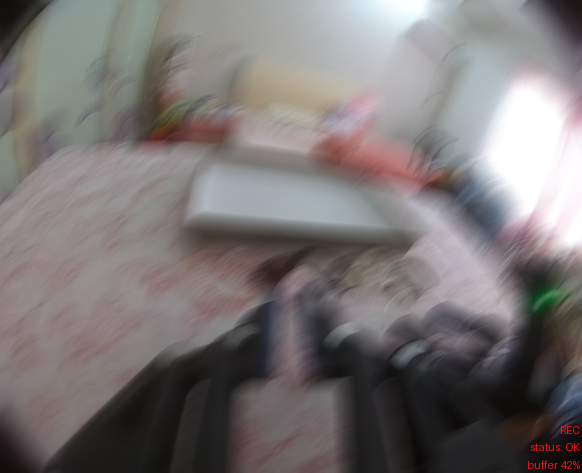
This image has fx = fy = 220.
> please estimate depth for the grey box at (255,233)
9.0in
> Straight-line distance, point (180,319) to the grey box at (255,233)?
4.5in
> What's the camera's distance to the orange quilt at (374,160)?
47.3in
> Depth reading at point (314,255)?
10.2in
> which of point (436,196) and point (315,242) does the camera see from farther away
point (436,196)
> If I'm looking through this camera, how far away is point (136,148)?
14.0in
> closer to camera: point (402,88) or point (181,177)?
point (181,177)
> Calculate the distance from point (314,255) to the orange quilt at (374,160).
45.5in
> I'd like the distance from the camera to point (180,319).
6.2in
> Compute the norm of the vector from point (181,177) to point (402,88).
112.9in
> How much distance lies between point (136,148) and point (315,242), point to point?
16.1in
